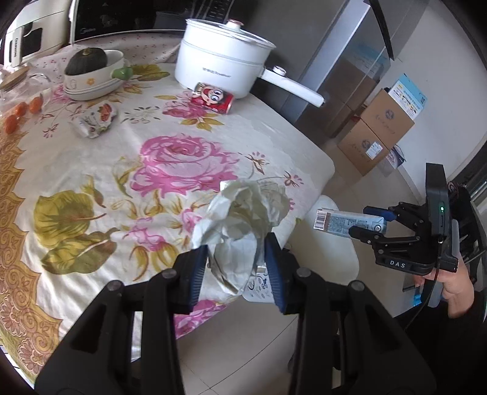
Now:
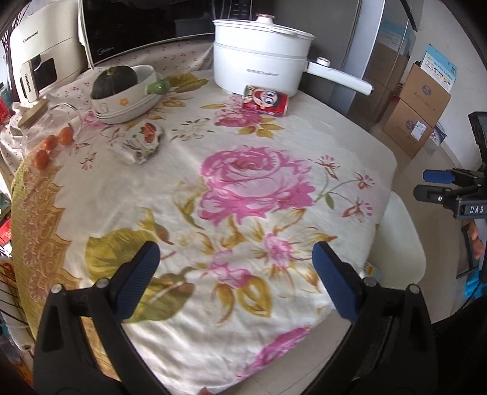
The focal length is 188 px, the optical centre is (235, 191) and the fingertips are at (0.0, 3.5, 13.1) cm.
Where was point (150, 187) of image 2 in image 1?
[96, 159]
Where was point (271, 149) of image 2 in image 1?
[205, 140]
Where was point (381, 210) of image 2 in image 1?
[306, 207]
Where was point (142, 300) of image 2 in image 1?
[73, 253]
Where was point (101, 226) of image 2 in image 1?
[51, 187]
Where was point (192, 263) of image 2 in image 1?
[118, 225]
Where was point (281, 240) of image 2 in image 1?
[196, 216]
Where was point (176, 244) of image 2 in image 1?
[108, 207]
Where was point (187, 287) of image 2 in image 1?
[110, 245]
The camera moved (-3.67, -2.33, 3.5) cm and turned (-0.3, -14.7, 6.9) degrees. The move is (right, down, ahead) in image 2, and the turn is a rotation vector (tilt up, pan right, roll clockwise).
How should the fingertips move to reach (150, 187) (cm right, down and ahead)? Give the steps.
Match in image 1: (96, 159)
Lens distortion: too large to triangulate
Depth by eye ≈ 23.5 cm
Right of the camera ≈ -11.4 cm
Down from the camera ≈ -0.5 cm
From the fingertips = (right, down, depth) − fingertips = (-11.4, -0.5, 23.5) − (0.0, 3.5, 13.1) = (-11.4, -4.0, 10.4) cm
Between the fingers? no
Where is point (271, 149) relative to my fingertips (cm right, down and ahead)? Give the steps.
Match in image 1: (205, 140)
Lens distortion: too large to triangulate
Depth by eye ≈ 28.9 cm
Right of the camera ≈ 5.7 cm
Down from the camera ≈ -6.6 cm
From the fingertips = (right, down, depth) − fingertips = (5.7, -6.6, 28.9) − (0.0, 3.5, 13.1) = (5.7, -10.1, 15.8) cm
Between the fingers? no
